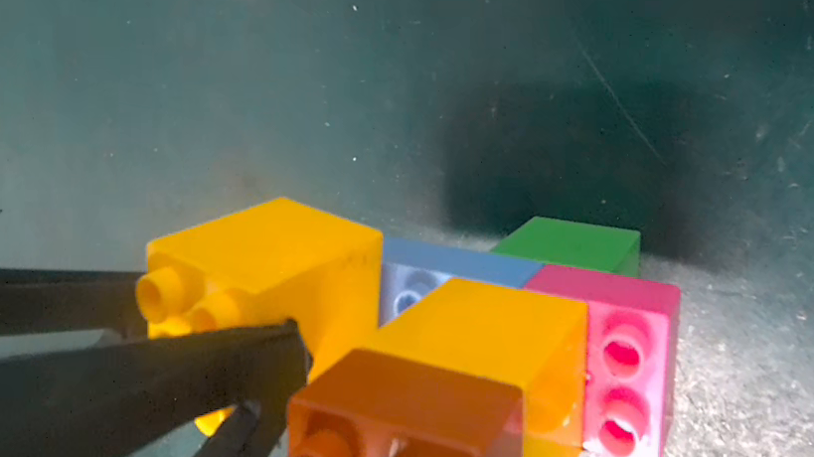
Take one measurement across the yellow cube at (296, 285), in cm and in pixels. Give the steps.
True size ≈ 5.1 cm
Endpoints: (147, 251), (377, 304)
Apparent size = √((377 − 147)² + (304 − 251)²) = 236 px
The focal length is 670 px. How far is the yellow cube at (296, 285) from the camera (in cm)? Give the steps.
Distance from the camera = focal length × true size / apparent size = 670 × 5.1 / 236 = 14.5 cm
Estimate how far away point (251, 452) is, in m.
0.113
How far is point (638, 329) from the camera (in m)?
0.127
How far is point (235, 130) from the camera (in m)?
0.252
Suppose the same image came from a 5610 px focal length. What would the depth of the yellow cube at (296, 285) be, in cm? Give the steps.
Distance from the camera = focal length × true size / apparent size = 5610 × 5.1 / 236 = 121.2 cm
